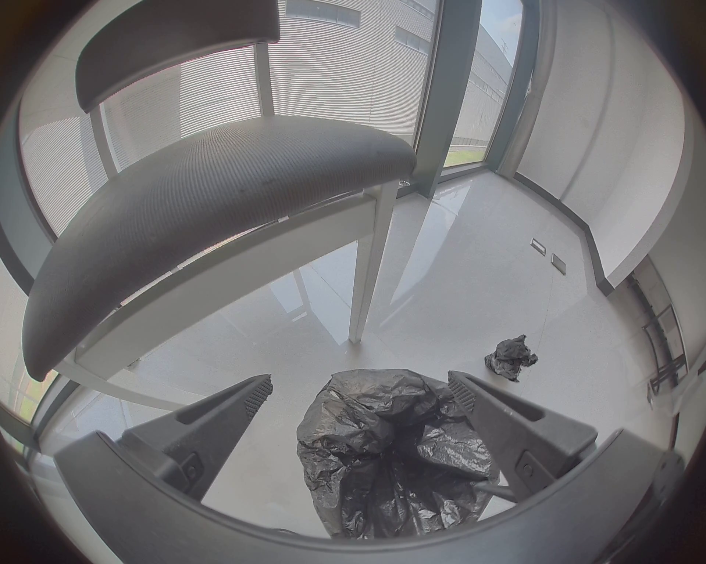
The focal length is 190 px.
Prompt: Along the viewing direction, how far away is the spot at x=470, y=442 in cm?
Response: about 17.4 cm

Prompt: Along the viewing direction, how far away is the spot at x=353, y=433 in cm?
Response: about 17.5 cm

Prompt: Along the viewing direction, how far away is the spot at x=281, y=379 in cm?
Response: about 41.2 cm

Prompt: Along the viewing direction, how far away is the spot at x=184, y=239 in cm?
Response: about 6.7 cm

